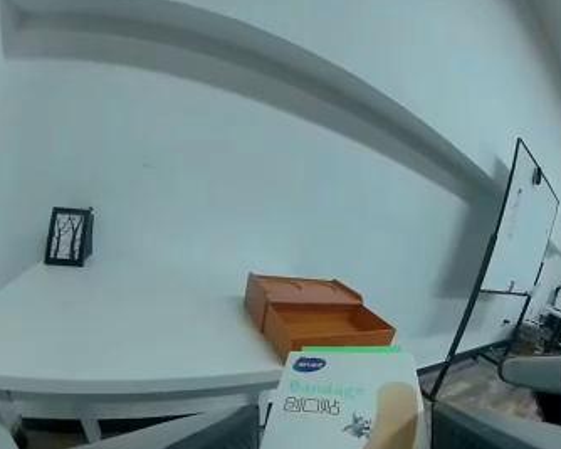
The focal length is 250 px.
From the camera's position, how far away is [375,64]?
940mm

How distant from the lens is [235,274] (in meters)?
1.043

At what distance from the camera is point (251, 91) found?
3.166 ft

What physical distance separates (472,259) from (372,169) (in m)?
1.314

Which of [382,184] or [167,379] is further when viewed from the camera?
[382,184]

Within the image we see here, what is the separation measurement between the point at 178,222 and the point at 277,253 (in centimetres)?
40.9

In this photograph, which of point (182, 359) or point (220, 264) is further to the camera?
point (220, 264)

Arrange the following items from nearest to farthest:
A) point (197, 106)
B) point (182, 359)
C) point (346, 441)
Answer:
point (346, 441), point (182, 359), point (197, 106)

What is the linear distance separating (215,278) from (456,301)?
186.3cm

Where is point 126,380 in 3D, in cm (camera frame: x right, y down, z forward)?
(-23.1, 20.3, 30.5)

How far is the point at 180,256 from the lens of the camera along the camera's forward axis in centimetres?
96.0

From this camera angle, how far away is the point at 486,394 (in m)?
1.415

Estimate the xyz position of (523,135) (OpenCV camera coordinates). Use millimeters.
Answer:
(1837, -853, 1471)

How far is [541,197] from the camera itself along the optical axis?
143.9cm

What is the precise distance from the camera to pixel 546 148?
1.720m

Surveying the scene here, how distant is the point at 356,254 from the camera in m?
1.247

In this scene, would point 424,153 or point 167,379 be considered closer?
point 167,379

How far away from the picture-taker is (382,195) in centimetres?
124.6

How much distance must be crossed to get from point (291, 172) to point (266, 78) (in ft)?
1.237

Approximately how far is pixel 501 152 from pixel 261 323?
1.904 meters

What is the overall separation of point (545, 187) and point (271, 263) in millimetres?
2275

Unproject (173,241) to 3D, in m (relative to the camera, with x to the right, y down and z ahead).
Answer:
(-0.391, 0.051, 0.945)

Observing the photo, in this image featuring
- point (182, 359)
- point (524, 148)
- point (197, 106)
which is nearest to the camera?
point (182, 359)
